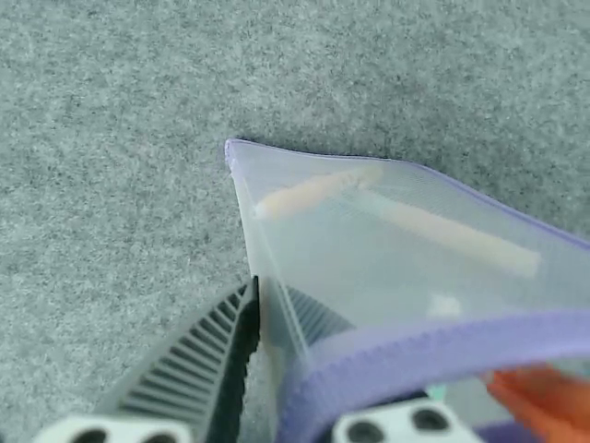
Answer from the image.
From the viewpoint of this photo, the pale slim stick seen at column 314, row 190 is 24.3 centimeters away.
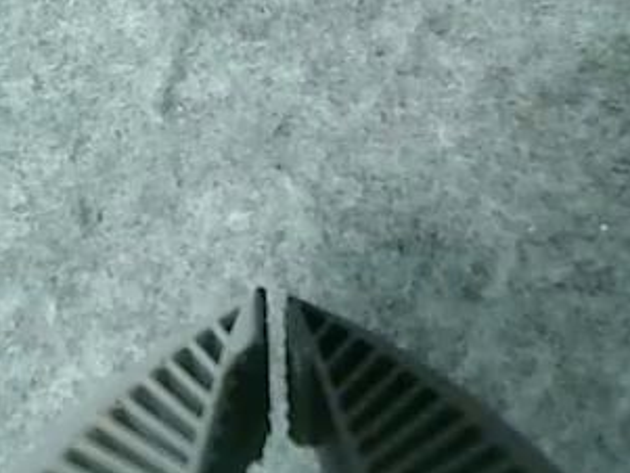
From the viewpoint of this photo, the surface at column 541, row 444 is 14.8 centimeters away.
